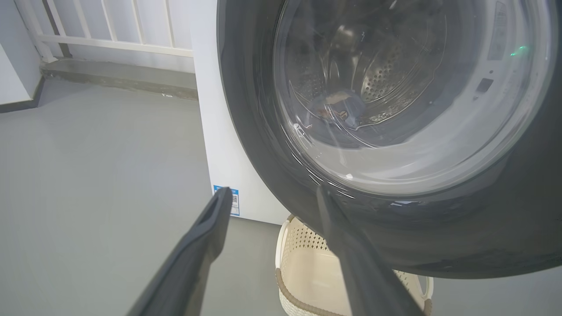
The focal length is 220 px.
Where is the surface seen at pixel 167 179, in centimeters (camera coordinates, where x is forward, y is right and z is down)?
(71.3, -36.9, 9.0)

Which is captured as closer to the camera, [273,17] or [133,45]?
[273,17]

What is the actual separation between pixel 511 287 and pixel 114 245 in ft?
3.232

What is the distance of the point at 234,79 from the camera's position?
337 millimetres

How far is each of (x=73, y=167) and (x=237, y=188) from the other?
0.629 m

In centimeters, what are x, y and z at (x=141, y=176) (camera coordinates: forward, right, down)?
(71.1, -45.6, 8.0)

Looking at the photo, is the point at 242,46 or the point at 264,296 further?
the point at 264,296

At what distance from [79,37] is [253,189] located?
1.467 metres

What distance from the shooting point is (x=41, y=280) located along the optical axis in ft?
1.418

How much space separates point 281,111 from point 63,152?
2.939 ft

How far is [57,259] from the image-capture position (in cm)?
47.3

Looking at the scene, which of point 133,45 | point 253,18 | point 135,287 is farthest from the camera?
point 133,45

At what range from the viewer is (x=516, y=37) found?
11.27 inches

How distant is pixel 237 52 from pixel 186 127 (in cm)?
75.1

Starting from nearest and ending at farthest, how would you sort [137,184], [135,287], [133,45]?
[135,287] < [137,184] < [133,45]

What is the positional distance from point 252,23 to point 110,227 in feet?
2.002

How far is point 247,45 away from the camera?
1.032 feet

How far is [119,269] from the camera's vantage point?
47.5cm

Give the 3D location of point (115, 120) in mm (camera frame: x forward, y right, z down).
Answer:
(993, -766, -151)

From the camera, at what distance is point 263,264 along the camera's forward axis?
51.9 centimetres

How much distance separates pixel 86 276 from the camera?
0.453m

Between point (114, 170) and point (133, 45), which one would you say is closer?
point (114, 170)

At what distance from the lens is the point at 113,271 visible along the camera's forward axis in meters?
0.470
